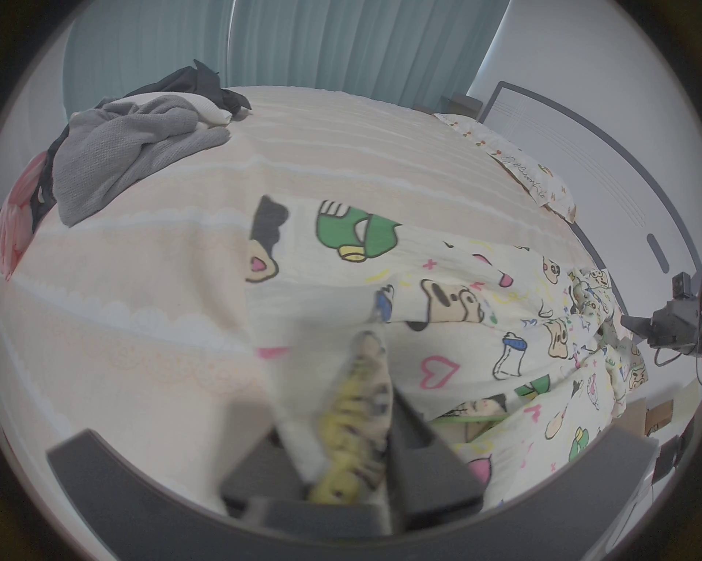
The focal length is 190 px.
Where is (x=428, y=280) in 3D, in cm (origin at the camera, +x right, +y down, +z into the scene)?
(5.1, 0.0, 11.9)

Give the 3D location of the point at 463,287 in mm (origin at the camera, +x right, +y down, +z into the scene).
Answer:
(81, 5, 123)

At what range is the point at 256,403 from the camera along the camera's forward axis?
0.07 m

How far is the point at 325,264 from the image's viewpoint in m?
0.11

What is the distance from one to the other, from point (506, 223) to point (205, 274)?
330mm

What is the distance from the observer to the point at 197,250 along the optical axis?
0.09 meters

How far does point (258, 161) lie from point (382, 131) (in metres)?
0.28

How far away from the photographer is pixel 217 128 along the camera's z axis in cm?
16.8

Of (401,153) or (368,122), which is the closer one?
(401,153)

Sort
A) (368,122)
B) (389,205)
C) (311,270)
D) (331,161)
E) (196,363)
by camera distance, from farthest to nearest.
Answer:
(368,122), (331,161), (389,205), (311,270), (196,363)

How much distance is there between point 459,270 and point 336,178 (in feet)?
0.42

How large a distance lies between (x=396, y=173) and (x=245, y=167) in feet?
0.52

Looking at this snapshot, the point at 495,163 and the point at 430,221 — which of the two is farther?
the point at 495,163

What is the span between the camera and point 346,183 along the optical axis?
158mm

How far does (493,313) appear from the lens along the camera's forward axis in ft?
0.39

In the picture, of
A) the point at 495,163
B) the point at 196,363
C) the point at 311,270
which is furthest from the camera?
the point at 495,163

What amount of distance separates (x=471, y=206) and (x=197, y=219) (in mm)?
277

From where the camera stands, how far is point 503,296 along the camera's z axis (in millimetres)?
119

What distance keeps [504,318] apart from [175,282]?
216 mm

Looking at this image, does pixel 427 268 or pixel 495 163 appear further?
pixel 495 163

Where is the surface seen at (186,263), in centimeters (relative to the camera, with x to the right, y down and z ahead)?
(-9.4, -1.0, 8.8)

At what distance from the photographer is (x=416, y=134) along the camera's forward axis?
37.3cm

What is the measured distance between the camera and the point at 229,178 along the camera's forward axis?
0.432 ft
